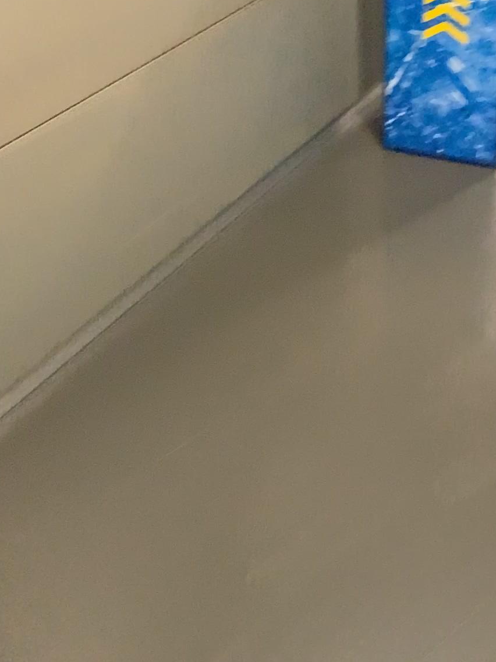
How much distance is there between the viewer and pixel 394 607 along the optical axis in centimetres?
162

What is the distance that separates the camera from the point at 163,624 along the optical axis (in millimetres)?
1635

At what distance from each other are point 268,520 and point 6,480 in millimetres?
545

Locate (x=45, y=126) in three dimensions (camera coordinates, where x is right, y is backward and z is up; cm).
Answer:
(-41, -187, 41)

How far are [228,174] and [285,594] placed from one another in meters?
1.25

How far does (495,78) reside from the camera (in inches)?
100

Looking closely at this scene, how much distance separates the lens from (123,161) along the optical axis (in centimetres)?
212

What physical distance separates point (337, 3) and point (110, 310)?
1.21 metres

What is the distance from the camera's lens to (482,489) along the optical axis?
1790 mm

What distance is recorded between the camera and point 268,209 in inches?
104

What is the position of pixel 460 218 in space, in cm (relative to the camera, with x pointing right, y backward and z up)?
(58, -251, 31)

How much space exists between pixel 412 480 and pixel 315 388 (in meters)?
0.32

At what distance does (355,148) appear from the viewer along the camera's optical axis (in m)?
2.87

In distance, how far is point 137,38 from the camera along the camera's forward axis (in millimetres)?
2020

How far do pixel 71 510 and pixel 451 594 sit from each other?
729 mm

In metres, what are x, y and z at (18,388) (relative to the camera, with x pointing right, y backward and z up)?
(-0.49, -2.06, -0.12)

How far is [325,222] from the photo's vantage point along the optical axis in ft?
8.35
